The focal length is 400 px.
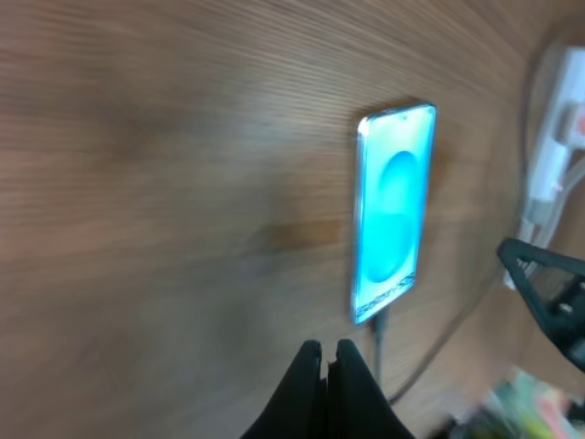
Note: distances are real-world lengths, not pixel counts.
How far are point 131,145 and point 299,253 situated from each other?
0.344ft

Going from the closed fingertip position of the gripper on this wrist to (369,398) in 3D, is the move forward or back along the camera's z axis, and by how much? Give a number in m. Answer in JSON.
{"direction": "back", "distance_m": 0.032}

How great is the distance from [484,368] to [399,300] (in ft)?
1.353

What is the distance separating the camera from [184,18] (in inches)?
5.39

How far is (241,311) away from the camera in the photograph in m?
0.200

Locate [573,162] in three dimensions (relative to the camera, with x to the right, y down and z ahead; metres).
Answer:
(0.446, -0.090, 0.584)

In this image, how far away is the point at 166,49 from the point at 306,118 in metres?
0.071

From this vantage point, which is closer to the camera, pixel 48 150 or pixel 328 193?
pixel 48 150

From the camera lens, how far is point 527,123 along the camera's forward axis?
387mm

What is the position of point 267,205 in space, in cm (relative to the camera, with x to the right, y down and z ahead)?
(-1.1, -0.7, 18.9)

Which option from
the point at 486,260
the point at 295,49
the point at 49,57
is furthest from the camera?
the point at 486,260

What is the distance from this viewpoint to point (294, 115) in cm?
18.1

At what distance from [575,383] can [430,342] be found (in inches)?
24.31

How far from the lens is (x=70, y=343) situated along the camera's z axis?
0.148 meters

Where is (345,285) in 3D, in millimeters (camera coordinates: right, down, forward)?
(35, 43, 257)

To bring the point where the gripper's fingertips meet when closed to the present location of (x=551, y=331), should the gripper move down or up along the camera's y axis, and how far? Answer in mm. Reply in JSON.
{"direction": "down", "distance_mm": 46}

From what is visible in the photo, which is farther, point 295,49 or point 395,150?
point 395,150

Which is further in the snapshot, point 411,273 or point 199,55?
point 411,273

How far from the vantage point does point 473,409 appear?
656 millimetres

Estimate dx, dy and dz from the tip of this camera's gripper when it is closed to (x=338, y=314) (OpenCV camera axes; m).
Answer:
(0.022, 0.029, 0.167)

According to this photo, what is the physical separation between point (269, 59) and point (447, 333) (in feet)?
1.231

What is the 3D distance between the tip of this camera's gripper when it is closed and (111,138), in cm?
9.9

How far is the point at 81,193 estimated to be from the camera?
0.134 m

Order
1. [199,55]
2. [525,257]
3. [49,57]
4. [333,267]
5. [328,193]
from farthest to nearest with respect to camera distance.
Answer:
[525,257] > [333,267] > [328,193] > [199,55] > [49,57]

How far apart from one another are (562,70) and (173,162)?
454 mm

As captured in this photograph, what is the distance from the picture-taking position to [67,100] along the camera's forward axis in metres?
0.124

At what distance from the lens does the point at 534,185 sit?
453 millimetres
